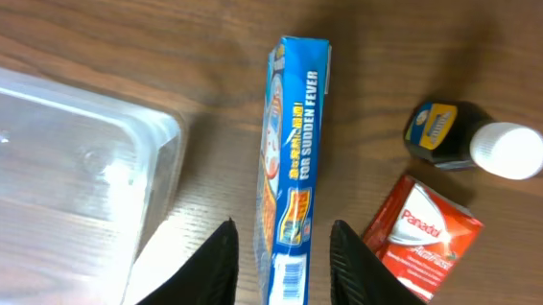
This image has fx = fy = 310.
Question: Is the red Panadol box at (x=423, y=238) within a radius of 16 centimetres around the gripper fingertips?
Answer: no

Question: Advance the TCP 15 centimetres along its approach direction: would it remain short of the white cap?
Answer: no

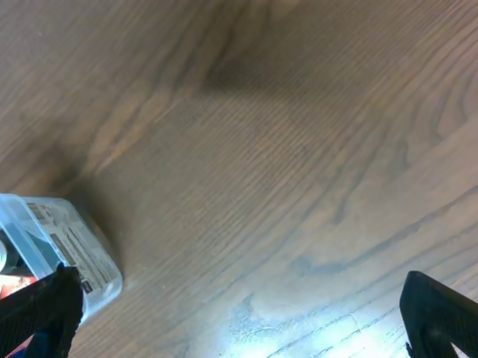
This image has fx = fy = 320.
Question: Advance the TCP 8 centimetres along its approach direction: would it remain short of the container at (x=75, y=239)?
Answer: yes

